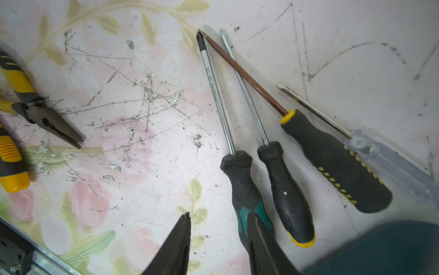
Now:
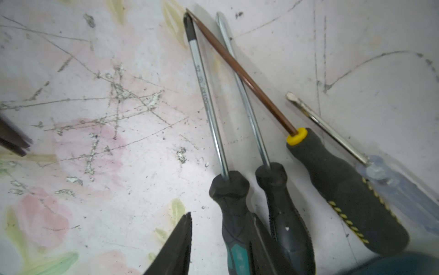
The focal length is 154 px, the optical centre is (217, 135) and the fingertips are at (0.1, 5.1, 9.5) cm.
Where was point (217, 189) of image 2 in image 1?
[225, 161]
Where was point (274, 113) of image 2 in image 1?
[269, 100]
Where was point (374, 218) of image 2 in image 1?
[357, 179]
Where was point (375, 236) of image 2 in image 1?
[360, 195]
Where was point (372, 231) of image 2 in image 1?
[357, 190]
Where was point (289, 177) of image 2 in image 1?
[285, 152]
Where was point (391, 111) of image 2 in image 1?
[366, 91]
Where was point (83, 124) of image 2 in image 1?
[123, 121]
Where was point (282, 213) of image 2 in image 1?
[280, 180]
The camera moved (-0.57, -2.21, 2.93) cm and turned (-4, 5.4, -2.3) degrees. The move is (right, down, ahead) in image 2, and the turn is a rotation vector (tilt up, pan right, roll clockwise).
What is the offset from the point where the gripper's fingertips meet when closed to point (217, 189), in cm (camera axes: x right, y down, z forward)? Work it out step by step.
Match in image 1: (225, 161)
Lens distortion: small
Corrected for the turn = (225, 161) rotated by (4, -5.4, 2.3) degrees = (210, 150)
Shift in y = 150 - 189 = -39 px
Pixels from centre = 150 - 135 = 15 px
Depth = (focal length · move down - pixels from centre · move ahead) / shift = (154 · (-2.21) - 15 · 2.93) / (-39) = (-340.34 - 43.95) / (-39) = -384.29 / (-39) = 9.9 cm
Right of the camera ≈ 0.0 cm
Down from the camera ≈ 3.3 cm
Offset = (right, down, depth) - fingertips = (0.0, 3.3, 9.9) - (0.1, 5.1, 9.5) = (-0.1, -1.8, 0.4) cm
Would the fingertips close on that exact spot? maybe
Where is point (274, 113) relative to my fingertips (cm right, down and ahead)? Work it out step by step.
Match in image 1: (269, 100)
Lens distortion: small, but non-square pixels can throw off triangulation
Estimated depth ≈ 10.2 cm
Right of the camera ≈ 3.8 cm
Down from the camera ≈ -1.3 cm
Offset = (right, down, depth) - fingertips = (3.8, -1.3, 10.2) - (0.1, 5.1, 9.5) = (3.7, -6.4, 0.7) cm
Would the fingertips close on that exact spot? no
